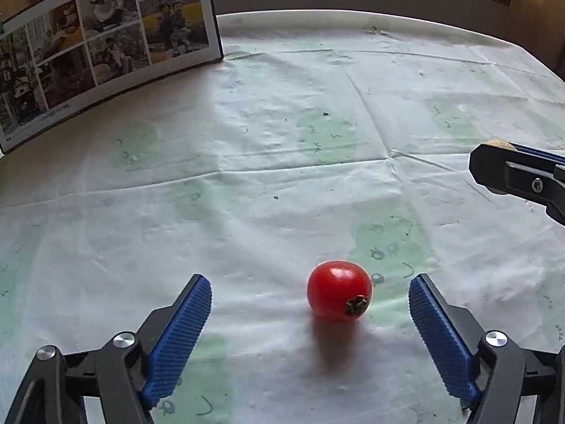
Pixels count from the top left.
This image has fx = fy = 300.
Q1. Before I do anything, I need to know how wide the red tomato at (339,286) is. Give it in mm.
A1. My estimate is 28 millimetres.

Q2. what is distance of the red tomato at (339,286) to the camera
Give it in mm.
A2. I'd say 123 millimetres.

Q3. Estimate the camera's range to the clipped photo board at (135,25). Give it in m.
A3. It's 0.239 metres away.

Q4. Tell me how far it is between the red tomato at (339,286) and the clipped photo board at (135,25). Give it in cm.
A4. Just about 31.5 centimetres.

